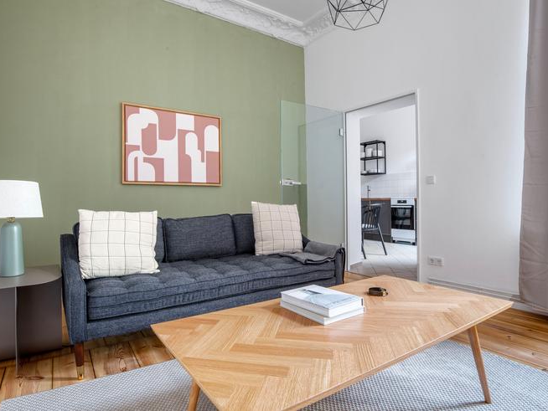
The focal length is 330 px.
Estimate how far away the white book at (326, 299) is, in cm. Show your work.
Edge pixels: (283, 291), (355, 309)
Real size: about 31.1 cm
Apparent size = sqrt((355 - 283)^2 + (309 - 291)^2) = 74 px
Depth = focal length * real size / apparent size = 330 * 31.1 / 74 = 138.7 cm
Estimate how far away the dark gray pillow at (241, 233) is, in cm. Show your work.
Edge pixels: (241, 213), (245, 253)
Real size: about 37.1 cm
Apparent size = sqrt((245 - 241)^2 + (253 - 213)^2) = 40 px
Depth = focal length * real size / apparent size = 330 * 37.1 / 40 = 306.1 cm
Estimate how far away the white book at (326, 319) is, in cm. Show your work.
Edge pixels: (280, 305), (363, 312)
Real size: about 34.1 cm
Apparent size = sqrt((363 - 280)^2 + (312 - 305)^2) = 83 px
Depth = focal length * real size / apparent size = 330 * 34.1 / 83 = 135.6 cm
